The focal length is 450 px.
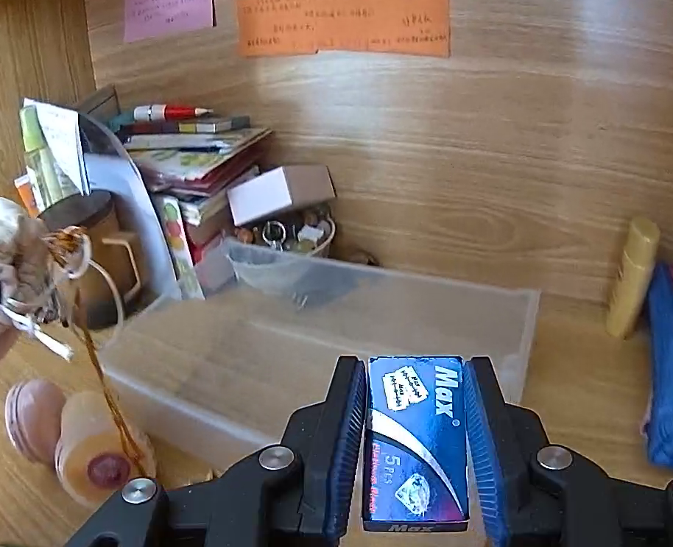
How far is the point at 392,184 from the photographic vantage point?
414 millimetres

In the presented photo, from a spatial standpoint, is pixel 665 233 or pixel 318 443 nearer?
pixel 318 443

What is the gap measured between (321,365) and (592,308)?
0.817ft

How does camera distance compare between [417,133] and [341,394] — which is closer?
[341,394]

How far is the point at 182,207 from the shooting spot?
0.40 meters

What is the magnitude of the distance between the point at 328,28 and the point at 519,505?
38.9 cm

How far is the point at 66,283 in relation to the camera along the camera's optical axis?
20.1cm

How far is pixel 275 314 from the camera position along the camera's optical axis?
1.337 feet

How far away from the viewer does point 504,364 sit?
31.5 cm

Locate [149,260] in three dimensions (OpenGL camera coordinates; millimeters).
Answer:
(-194, 12, -440)

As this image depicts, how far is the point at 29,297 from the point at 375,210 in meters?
0.33

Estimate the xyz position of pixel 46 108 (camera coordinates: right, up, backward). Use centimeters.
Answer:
(-28.8, 15.2, -35.5)

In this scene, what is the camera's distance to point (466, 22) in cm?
30.6

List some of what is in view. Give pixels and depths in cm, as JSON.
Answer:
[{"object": "bin", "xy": [342, 330], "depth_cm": 37.5}, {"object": "small blue box", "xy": [417, 442], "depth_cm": 10.8}]

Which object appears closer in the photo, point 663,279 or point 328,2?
point 663,279

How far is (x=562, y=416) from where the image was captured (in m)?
0.28

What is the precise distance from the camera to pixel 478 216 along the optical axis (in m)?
0.39
